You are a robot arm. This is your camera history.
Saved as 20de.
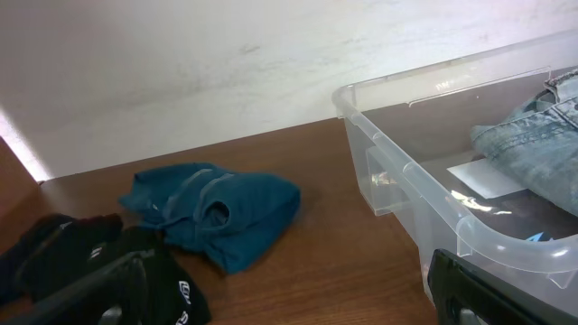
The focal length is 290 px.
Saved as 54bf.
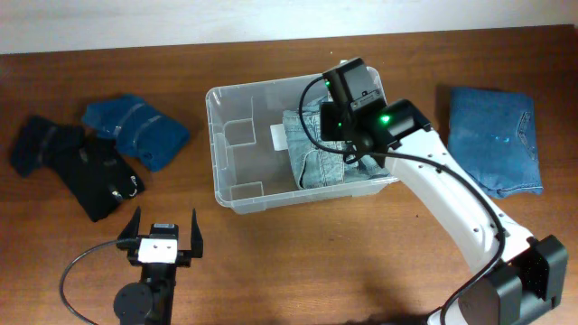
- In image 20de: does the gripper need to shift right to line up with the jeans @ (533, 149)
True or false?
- true
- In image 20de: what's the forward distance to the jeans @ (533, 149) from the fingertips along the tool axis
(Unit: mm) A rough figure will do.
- 216 millimeters
